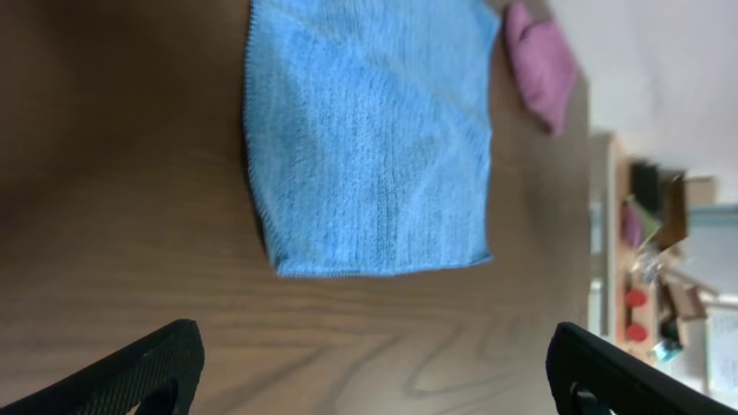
Looking through the camera, pixel (181, 374) is about 0.087 metres away.
The depth of pixel (452, 85) is 0.381 metres.
The depth of pixel (76, 181) is 0.146 metres.
The estimated depth of pixel (488, 183) from the camera is 0.442 metres.
The estimated depth of pixel (307, 205) from the camera is 0.234 metres.
